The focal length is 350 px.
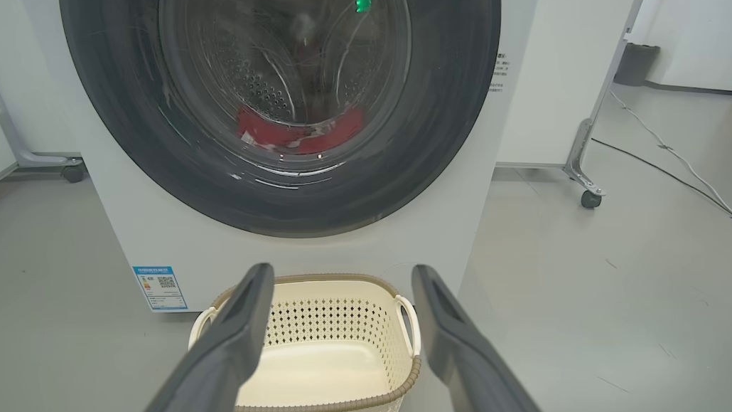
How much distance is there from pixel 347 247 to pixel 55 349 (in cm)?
51.9

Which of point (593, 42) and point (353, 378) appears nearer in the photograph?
point (353, 378)

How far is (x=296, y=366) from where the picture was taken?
1.742 ft

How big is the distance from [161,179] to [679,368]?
2.884 feet

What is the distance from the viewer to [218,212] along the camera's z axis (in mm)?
447

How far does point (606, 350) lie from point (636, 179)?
0.903 metres

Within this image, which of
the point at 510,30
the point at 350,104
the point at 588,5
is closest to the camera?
the point at 510,30

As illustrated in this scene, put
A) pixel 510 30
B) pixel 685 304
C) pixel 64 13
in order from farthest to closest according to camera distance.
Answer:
1. pixel 685 304
2. pixel 510 30
3. pixel 64 13

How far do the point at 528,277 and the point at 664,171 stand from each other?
0.994m

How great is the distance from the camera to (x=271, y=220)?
46.3 centimetres

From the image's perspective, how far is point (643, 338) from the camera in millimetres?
643

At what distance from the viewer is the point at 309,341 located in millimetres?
555

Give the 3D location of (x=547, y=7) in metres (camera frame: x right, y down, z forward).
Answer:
(0.468, -0.511, 0.946)

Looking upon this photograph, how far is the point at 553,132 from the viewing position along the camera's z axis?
3.684ft

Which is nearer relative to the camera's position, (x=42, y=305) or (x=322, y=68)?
(x=322, y=68)

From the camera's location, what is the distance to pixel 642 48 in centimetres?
237.0

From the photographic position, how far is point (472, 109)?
41.9cm

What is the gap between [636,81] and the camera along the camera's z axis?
247.3cm

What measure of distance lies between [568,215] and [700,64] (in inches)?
95.93

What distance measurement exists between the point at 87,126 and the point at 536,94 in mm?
1084

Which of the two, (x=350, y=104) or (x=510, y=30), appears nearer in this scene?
(x=510, y=30)

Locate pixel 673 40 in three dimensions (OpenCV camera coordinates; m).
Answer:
(2.014, -1.088, 2.363)

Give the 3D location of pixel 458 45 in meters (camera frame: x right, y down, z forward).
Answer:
(0.102, -0.176, 0.401)
